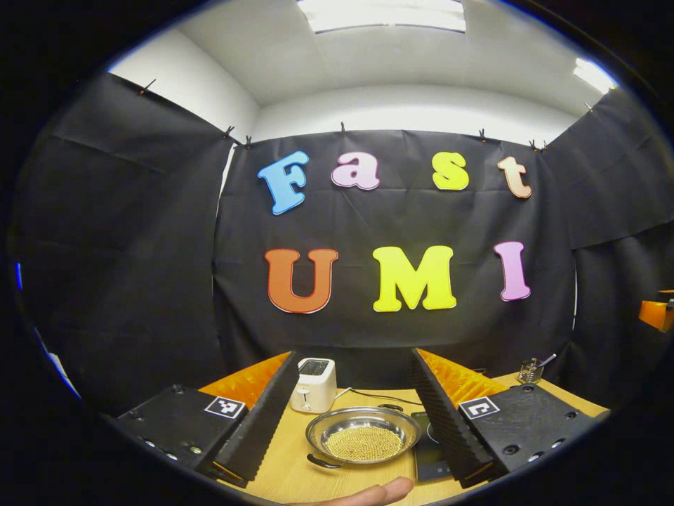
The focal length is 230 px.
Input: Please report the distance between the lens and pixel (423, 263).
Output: Approx. 32.9in.
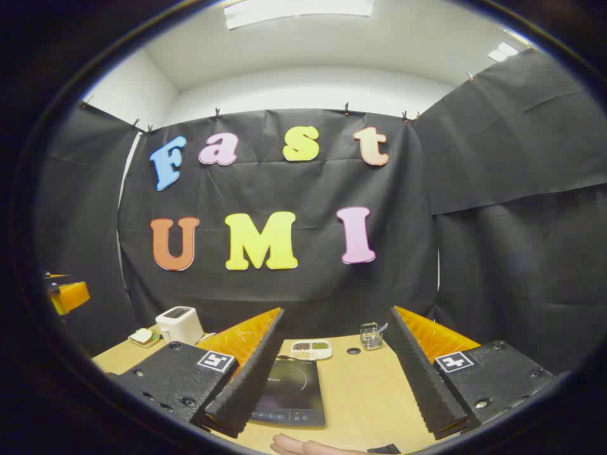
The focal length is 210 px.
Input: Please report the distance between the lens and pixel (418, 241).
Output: Approx. 36.2in.
